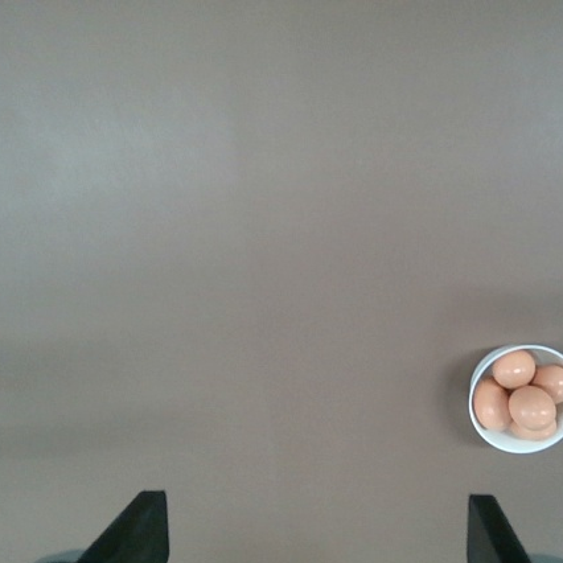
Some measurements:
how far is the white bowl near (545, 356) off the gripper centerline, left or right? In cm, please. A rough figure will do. Right 22 centimeters.
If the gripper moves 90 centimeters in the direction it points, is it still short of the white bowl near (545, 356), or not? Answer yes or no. No.
